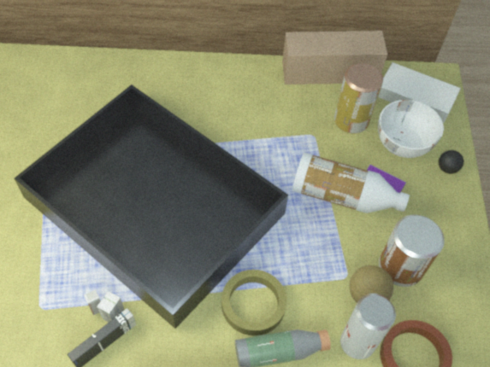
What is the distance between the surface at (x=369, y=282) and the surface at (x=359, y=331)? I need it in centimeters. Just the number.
10.5
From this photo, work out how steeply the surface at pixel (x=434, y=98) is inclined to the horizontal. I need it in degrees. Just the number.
0
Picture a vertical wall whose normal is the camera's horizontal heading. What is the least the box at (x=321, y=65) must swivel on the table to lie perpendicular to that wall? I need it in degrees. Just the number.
85
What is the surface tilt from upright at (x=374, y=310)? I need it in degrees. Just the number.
90
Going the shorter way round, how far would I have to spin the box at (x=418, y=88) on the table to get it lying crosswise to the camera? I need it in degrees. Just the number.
28
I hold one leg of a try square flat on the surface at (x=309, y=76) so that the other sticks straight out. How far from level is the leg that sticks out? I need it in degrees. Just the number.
0
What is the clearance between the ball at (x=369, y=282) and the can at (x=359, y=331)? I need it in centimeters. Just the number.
2.2
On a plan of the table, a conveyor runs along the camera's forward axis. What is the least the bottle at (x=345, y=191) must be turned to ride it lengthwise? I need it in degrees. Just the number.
74
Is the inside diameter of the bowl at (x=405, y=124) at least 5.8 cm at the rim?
yes
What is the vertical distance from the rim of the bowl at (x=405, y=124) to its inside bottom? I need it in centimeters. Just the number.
5.1
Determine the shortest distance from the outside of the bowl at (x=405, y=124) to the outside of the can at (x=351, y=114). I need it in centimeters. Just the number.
1.4
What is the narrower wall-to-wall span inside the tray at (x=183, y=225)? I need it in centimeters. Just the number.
26.1
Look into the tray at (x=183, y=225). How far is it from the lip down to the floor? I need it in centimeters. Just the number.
5.6
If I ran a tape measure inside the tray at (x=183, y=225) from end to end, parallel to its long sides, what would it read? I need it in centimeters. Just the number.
35.0
